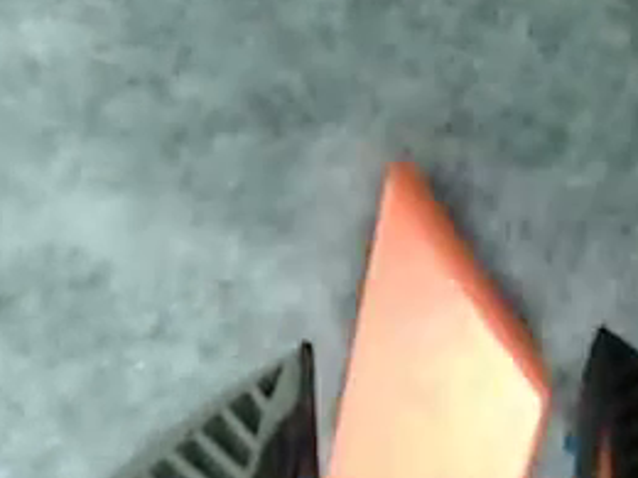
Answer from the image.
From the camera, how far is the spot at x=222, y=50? About 5.5 in from the camera.
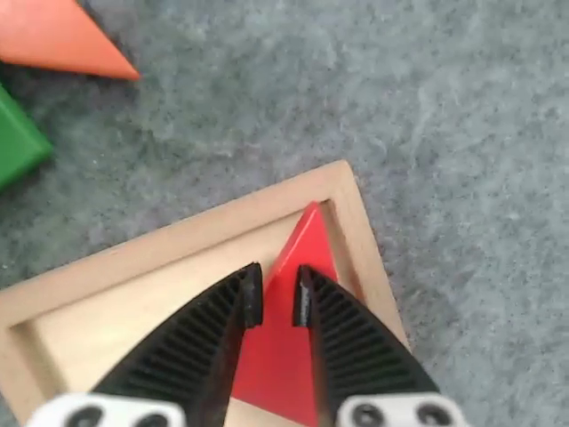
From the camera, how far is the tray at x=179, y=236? About 5.0 in from the camera.
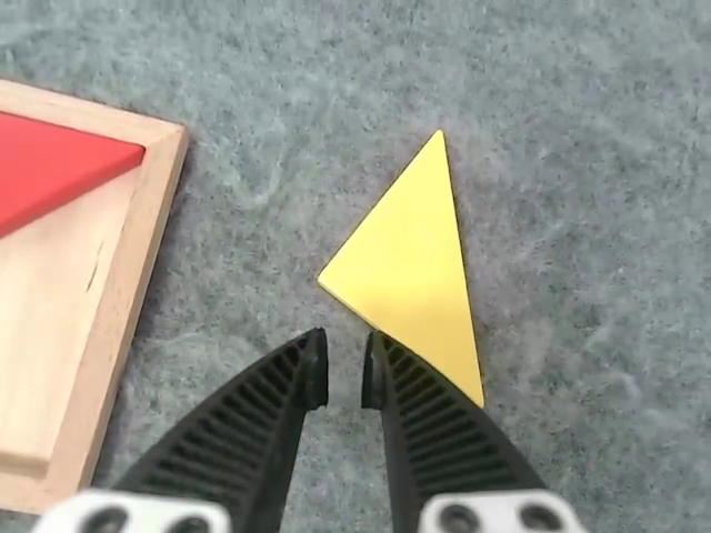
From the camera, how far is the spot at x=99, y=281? About 6.1 in from the camera.
